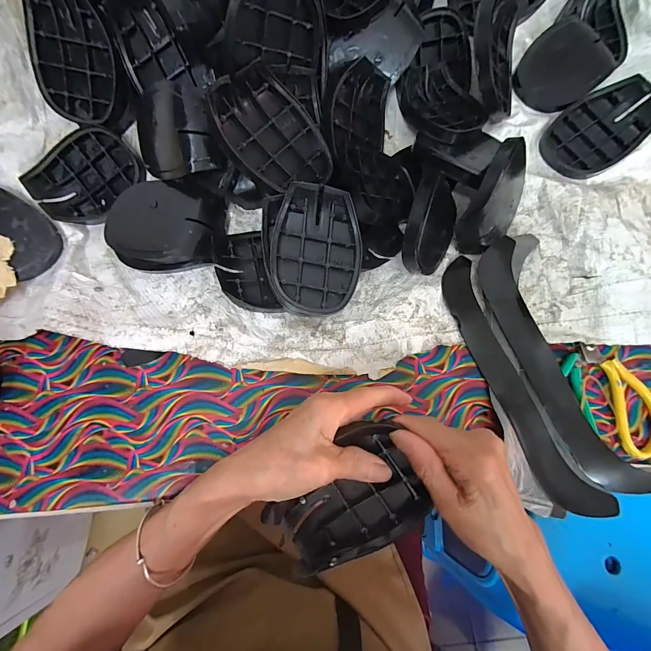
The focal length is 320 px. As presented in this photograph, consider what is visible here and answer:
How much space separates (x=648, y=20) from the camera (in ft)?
1.373

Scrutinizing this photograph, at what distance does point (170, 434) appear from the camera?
327 millimetres

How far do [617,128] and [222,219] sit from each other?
0.507m

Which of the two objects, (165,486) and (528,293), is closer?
(165,486)

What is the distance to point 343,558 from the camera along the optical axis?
24.0 cm

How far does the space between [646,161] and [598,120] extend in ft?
0.273

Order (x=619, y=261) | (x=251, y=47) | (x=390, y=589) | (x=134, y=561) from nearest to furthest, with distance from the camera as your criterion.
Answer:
(x=134, y=561) < (x=251, y=47) < (x=619, y=261) < (x=390, y=589)

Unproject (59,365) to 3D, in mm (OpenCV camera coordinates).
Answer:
(-288, 43, 344)

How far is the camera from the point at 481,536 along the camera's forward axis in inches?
8.69

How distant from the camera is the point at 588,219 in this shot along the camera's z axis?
0.358m

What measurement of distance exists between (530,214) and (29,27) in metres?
0.592

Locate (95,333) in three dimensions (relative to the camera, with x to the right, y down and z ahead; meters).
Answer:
(-0.239, 0.008, 0.330)

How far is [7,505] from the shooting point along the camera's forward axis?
303mm

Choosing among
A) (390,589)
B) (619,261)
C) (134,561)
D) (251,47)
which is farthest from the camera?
(390,589)

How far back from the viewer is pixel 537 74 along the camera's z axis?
0.404 m

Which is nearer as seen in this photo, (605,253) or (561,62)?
(605,253)

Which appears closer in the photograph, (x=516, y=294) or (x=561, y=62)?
(x=516, y=294)

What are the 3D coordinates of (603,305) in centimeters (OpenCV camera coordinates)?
(30.1, -2.2, 34.4)

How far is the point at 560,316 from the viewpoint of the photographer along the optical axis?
0.358m

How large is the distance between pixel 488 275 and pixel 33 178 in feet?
1.774

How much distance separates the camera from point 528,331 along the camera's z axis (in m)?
0.345

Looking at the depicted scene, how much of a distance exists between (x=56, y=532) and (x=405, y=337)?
95.0 centimetres

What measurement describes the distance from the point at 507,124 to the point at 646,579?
73.3 centimetres
